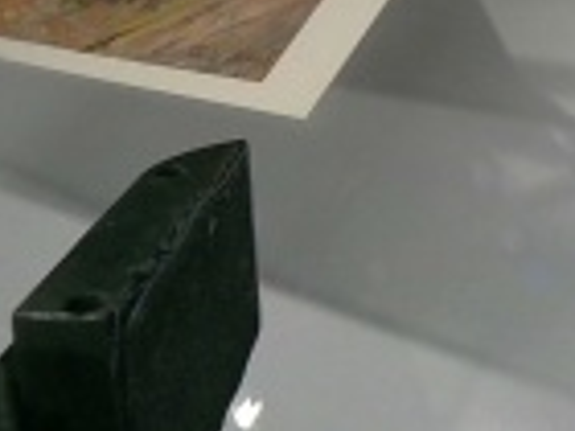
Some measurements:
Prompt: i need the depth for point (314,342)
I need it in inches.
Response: About 7.3 inches.

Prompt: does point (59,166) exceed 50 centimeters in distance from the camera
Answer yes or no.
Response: No

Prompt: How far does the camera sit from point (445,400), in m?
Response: It's about 0.161 meters away.

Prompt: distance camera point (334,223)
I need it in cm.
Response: Roughly 19.8 centimeters from the viewpoint.

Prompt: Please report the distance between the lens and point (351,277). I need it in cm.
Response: Looks like 18.8 centimeters.

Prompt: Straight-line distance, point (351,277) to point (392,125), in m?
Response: The distance is about 0.038 meters.

